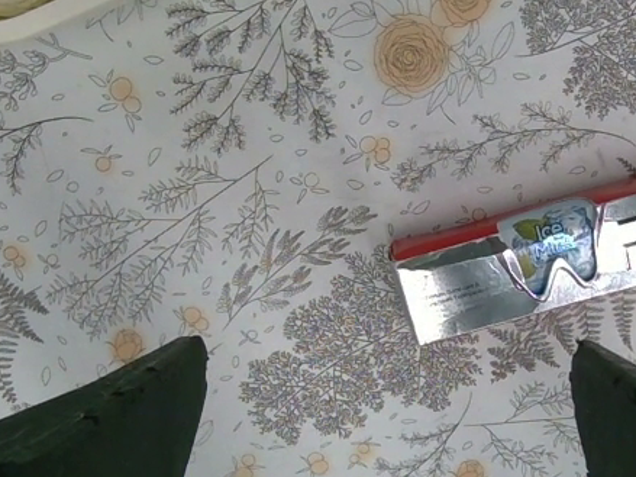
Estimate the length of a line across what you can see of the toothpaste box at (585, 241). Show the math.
True size ~ 5.2 cm
Endpoints: (572, 194), (600, 295)
Size in pixels = sqrt((600 - 572)**2 + (295 - 194)**2) = 105 px
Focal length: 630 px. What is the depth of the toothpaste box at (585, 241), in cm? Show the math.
Depth = focal length * true size / size in pixels = 630 * 5.2 / 105 = 31.2 cm
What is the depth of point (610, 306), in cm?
35.8
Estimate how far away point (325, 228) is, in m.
0.35
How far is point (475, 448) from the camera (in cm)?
38.0
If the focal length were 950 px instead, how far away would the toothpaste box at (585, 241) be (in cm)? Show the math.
Depth = focal length * true size / size in pixels = 950 * 5.2 / 105 = 47.0 cm
